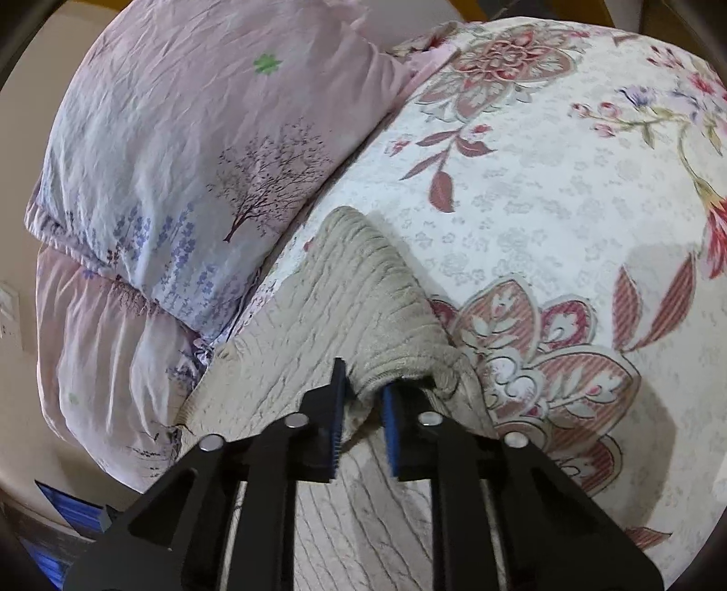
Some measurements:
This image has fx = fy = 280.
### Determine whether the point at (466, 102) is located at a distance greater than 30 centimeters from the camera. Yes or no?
no

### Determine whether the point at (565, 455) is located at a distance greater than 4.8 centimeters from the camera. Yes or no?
yes

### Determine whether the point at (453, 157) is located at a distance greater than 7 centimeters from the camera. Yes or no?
yes

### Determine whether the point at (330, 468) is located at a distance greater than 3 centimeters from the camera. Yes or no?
yes

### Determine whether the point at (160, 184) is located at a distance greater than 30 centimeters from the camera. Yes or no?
no

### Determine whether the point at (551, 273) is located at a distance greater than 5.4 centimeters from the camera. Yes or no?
yes

